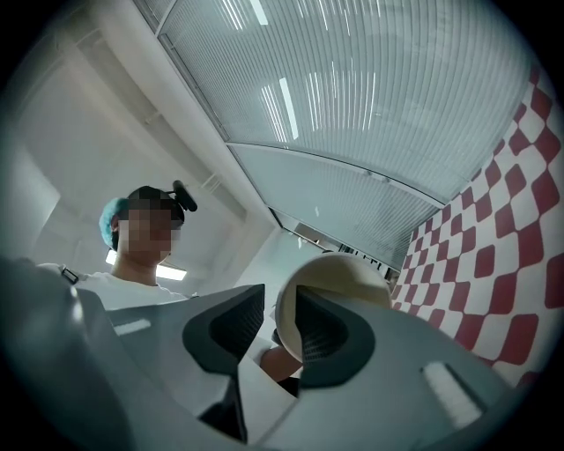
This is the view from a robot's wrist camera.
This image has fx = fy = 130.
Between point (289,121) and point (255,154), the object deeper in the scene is point (255,154).
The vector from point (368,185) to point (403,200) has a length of 21.3 cm.
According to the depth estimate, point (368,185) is 67.1 cm from the camera.
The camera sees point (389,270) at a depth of 214.9 cm.
